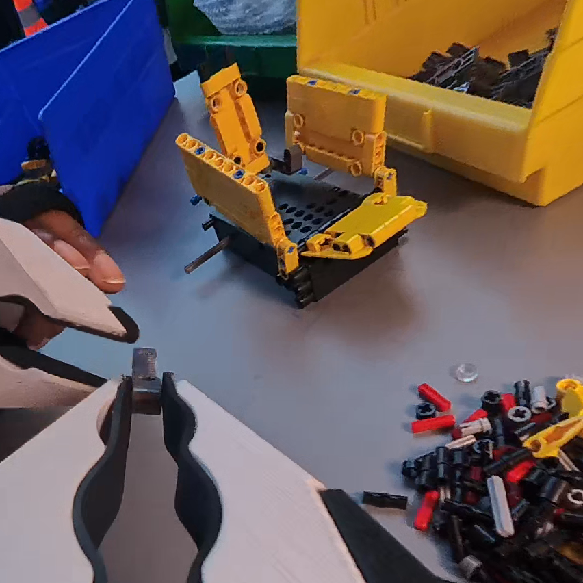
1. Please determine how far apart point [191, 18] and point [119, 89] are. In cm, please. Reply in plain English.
It's about 14.2 cm.
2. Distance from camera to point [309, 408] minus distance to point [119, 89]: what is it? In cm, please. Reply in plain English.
Depth difference is -25.5 cm.
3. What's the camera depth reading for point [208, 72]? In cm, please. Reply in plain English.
Estimated at 59.2 cm.
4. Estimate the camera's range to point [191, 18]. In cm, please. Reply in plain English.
Close to 62.0 cm.
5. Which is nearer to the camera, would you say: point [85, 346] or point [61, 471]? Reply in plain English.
Looks like point [61, 471].
